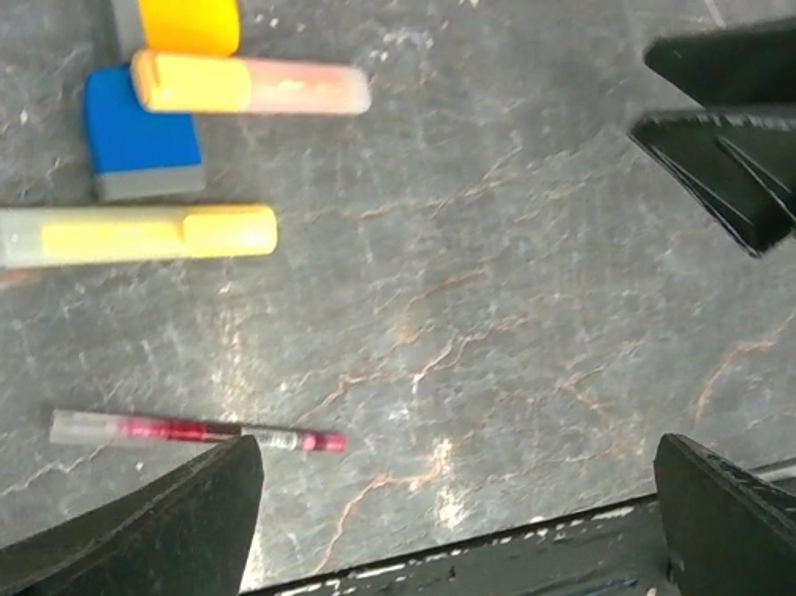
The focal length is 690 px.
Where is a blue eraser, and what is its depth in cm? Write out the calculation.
Pixel: (146, 143)
Edge pixels: (128, 69), (154, 195)
Size in the image = √((154 − 128)² + (195 − 69)²) = 129 px
Real size ≈ 5.1 cm
Depth = focal length × real size / size in the image = 690 × 5.1 / 129 = 27.3 cm
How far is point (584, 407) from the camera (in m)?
0.494
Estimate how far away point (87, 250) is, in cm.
28.8
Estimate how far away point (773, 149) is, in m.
0.276
